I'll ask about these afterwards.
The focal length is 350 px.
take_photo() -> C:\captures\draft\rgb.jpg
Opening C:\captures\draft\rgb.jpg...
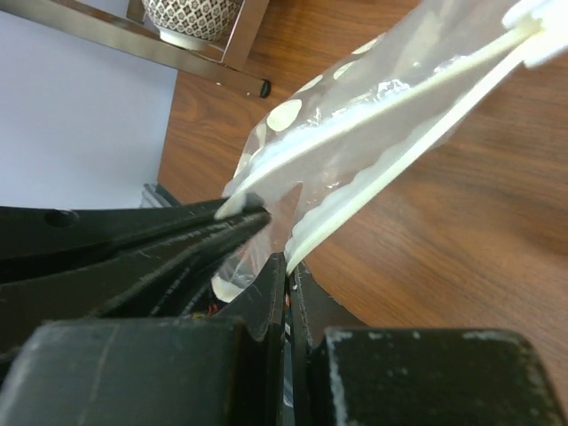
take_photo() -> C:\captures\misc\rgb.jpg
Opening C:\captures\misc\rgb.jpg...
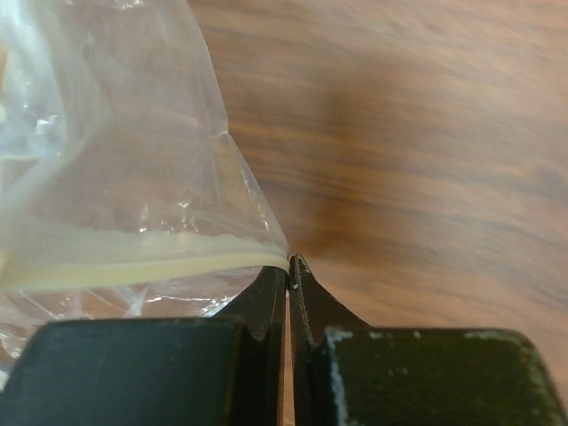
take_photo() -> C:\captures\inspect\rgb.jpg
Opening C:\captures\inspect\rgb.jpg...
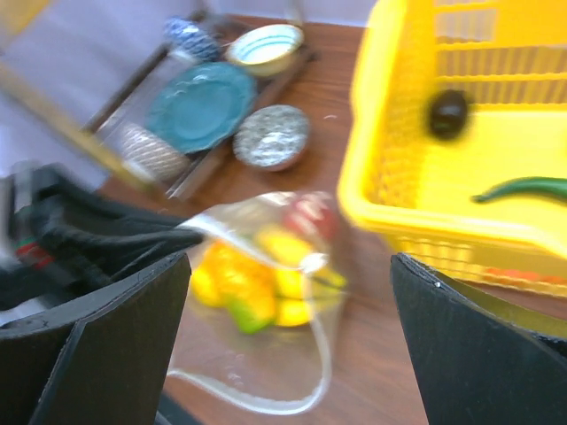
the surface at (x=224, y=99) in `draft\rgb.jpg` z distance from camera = 20 inches
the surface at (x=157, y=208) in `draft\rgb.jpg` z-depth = 5 inches
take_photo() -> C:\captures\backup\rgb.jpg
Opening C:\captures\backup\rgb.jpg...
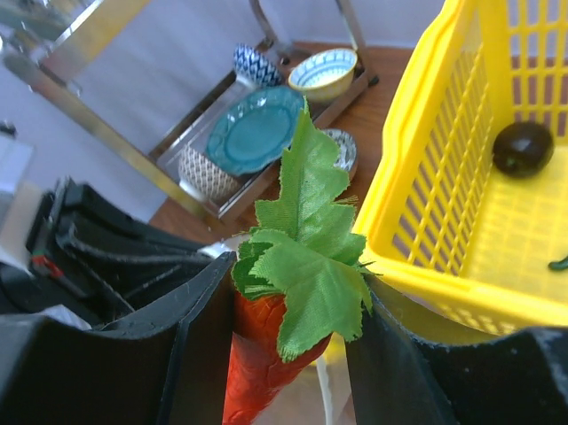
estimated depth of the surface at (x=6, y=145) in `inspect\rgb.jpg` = 22 inches
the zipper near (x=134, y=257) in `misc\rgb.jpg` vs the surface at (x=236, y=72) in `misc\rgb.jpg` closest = the surface at (x=236, y=72) in `misc\rgb.jpg`
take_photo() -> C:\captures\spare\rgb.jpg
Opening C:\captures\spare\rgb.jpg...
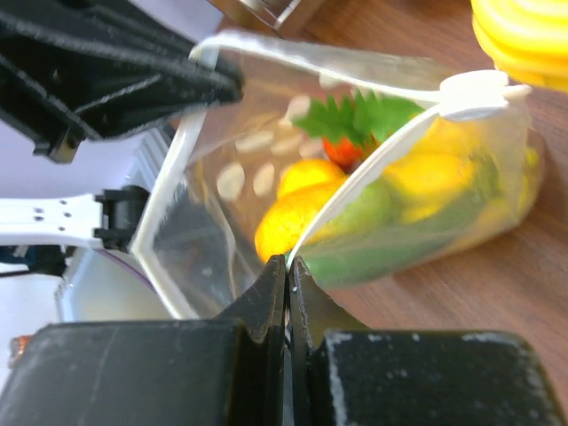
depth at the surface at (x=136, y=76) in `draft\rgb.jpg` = 23 inches
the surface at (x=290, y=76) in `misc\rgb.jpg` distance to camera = 6 inches
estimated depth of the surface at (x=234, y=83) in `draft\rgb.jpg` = 16 inches
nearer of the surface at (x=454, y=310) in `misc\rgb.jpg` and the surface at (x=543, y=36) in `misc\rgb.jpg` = the surface at (x=543, y=36) in `misc\rgb.jpg`
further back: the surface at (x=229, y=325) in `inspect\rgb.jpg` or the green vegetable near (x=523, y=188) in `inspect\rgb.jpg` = the surface at (x=229, y=325) in `inspect\rgb.jpg`
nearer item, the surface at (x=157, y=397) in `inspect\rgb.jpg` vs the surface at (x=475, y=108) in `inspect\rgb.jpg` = the surface at (x=157, y=397) in `inspect\rgb.jpg`
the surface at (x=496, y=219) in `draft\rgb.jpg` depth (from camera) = 10 inches
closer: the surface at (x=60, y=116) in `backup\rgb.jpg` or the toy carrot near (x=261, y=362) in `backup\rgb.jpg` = the toy carrot near (x=261, y=362) in `backup\rgb.jpg`
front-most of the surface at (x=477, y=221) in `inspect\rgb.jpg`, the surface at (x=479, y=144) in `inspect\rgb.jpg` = the surface at (x=477, y=221) in `inspect\rgb.jpg`
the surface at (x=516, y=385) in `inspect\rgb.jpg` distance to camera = 3 inches
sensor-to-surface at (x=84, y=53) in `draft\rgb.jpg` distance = 21 inches
